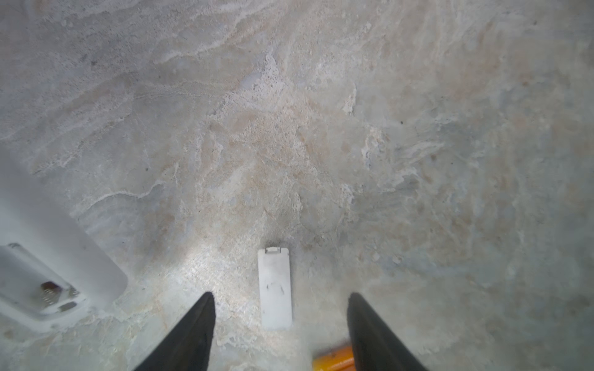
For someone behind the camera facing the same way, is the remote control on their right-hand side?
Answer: no
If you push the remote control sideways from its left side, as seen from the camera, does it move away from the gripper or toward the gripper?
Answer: toward the gripper
